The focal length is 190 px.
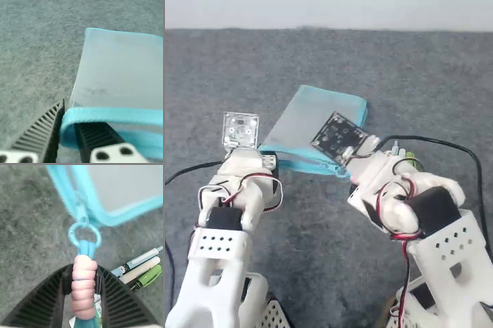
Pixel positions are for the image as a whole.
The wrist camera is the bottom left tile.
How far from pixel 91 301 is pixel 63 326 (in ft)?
0.48

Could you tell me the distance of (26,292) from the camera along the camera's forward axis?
248 millimetres

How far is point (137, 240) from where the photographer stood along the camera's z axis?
0.28 meters

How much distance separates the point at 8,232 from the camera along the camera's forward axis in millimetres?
246

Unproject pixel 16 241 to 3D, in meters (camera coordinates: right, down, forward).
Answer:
(-0.082, -0.007, 0.247)

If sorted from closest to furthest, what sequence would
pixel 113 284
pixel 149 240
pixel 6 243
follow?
pixel 113 284 → pixel 6 243 → pixel 149 240

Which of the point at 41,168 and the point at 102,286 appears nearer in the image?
the point at 102,286

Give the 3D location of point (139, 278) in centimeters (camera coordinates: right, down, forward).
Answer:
(8.5, 4.7, 27.1)

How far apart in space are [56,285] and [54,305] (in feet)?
0.05

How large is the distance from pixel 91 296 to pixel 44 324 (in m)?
0.05

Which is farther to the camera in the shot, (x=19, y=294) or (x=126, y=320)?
(x=19, y=294)

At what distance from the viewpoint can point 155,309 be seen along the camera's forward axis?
27.6 cm

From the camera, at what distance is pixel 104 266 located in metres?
0.27

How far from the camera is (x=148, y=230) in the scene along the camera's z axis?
279mm

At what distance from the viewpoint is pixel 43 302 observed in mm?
97

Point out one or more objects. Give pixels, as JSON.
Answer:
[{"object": "blue ring", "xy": [69, 236]}]

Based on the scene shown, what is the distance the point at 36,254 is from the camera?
0.823ft

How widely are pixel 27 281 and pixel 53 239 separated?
63mm
